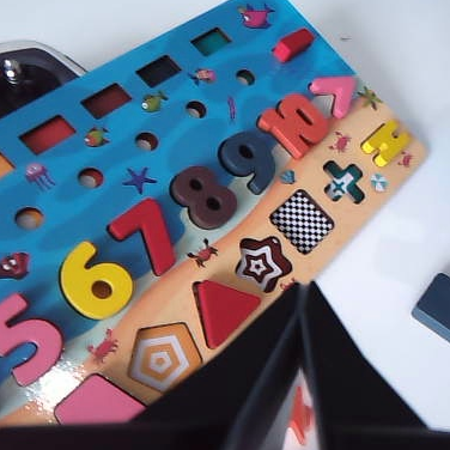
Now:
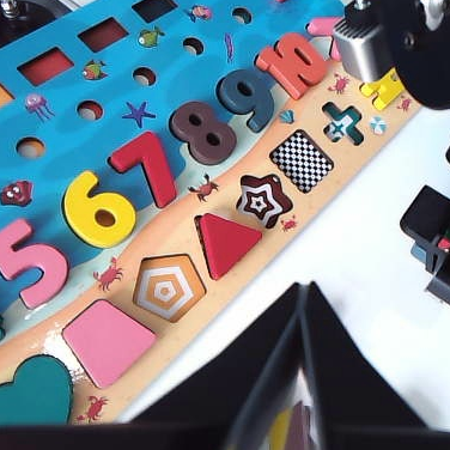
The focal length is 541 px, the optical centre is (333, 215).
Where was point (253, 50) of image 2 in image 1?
[255, 112]
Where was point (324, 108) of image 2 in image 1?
[325, 167]
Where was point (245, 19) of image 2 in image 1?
[249, 81]
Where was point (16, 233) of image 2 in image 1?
[10, 308]
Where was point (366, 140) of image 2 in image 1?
[367, 198]
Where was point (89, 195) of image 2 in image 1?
[86, 266]
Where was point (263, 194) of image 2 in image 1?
[263, 257]
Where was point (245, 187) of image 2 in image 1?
[245, 250]
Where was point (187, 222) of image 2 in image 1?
[185, 288]
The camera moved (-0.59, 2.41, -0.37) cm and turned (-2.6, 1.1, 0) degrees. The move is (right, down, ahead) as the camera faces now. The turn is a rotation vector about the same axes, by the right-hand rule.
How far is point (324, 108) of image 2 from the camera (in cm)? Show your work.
In image 1: (325, 167)
Lens distortion: small
Corrected for the turn = (325, 167) rotated by (2.6, -1.1, 0) degrees = (315, 142)
Shift in y = 142 - 108 = 34 px
Pixels from centre = 142 - 215 = -73 px
Depth = (focal length * move down - pixels from centre * move ahead) / shift = (541 * 2.41 - (-73) * (-0.37)) / 34 = (1303.81 - 27.01) / 34 = 1276.8 / 34 = 37.6 cm
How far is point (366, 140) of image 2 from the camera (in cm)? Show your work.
In image 1: (367, 198)
Lens distortion: small
Corrected for the turn = (367, 198) rotated by (2.6, -1.1, 0) degrees = (357, 173)
Shift in y = 173 - 140 = 33 px
Pixels from centre = 173 - 215 = -42 px
Depth = (focal length * move down - pixels from centre * move ahead) / shift = (541 * 2.41 - (-42) * (-0.37)) / 33 = (1303.81 - 15.54) / 33 = 1288.27 / 33 = 39.0 cm
